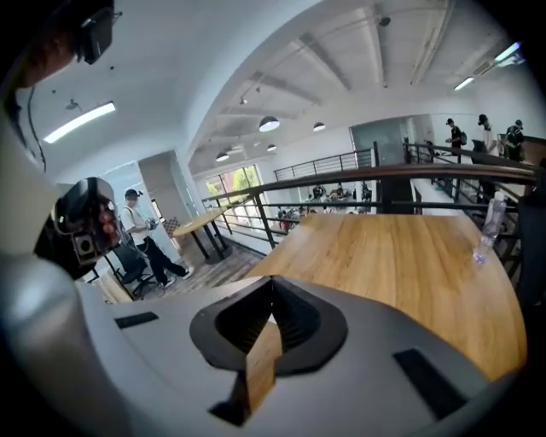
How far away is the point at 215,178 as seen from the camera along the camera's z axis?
589.8cm

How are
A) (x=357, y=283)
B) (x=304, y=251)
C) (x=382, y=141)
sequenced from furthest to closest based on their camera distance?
(x=382, y=141), (x=304, y=251), (x=357, y=283)

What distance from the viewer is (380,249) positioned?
0.386 m

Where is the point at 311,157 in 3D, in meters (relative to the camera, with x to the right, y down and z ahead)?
(1.877, -2.766, 5.737)

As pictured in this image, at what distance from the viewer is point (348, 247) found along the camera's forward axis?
0.466m

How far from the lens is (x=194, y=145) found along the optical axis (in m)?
2.063

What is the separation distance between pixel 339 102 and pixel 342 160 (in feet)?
7.651

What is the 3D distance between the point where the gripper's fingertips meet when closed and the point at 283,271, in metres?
0.408

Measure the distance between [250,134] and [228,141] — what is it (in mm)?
1004

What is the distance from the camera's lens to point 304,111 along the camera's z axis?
444.6 cm

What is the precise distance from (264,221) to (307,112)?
5656mm

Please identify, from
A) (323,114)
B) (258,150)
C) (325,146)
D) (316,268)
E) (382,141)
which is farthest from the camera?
(258,150)

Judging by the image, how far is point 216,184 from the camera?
5985mm

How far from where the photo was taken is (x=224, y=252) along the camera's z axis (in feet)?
7.301

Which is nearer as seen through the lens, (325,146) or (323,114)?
(323,114)

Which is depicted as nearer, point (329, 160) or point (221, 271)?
point (221, 271)

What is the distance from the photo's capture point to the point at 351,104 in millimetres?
3478

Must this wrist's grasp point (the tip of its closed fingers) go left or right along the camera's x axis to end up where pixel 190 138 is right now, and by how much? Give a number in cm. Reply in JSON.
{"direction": "left", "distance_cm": 144.8}

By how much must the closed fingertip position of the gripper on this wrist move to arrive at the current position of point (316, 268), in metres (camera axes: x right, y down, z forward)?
(0.165, 0.141, 0.329)

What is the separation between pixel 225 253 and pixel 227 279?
762 mm

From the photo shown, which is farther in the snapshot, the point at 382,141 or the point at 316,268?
the point at 382,141

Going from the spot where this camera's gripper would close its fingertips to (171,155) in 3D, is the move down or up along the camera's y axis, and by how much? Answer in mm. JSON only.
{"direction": "up", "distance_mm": 1435}

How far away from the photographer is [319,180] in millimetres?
877

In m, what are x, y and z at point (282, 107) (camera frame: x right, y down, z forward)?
(0.361, -3.806, 3.793)

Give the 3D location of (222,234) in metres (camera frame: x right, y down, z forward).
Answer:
(-1.151, 0.438, 2.814)

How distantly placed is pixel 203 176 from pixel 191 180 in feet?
9.693

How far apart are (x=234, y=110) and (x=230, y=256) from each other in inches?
152.30
